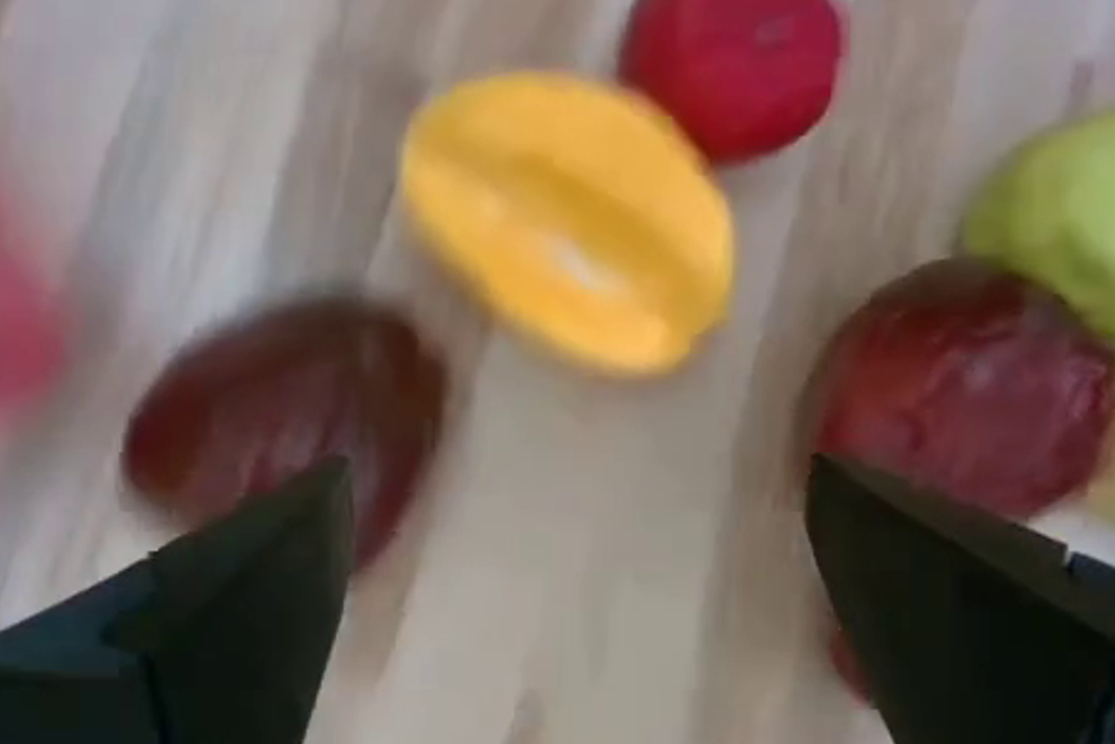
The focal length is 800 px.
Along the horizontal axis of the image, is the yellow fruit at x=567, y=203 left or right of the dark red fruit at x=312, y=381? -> right
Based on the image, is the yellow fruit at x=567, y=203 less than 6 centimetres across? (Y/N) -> N
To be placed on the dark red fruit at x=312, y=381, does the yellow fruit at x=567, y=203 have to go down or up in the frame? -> down
